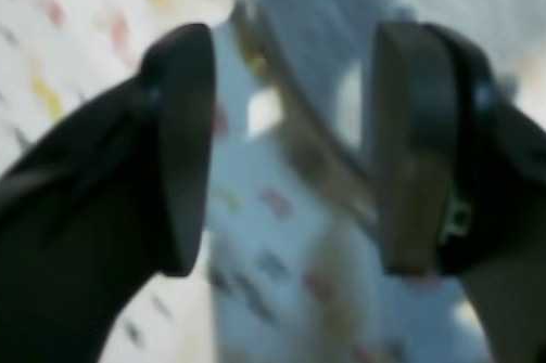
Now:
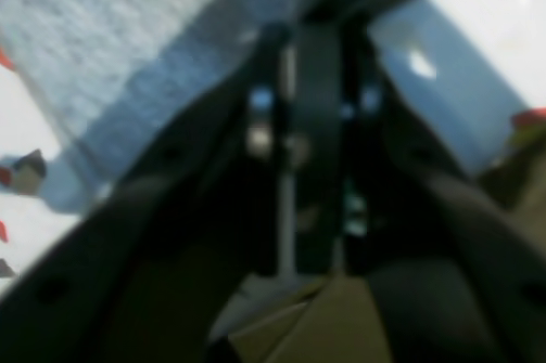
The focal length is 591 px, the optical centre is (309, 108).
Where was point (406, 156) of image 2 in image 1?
on the gripper
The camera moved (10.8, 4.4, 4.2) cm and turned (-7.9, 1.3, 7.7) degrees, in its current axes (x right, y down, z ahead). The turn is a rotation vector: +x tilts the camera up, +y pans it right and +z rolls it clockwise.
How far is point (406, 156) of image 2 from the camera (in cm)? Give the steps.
Same point in image 1: it moves with the camera, so can't triangulate
Depth by eye ≈ 8.6 cm
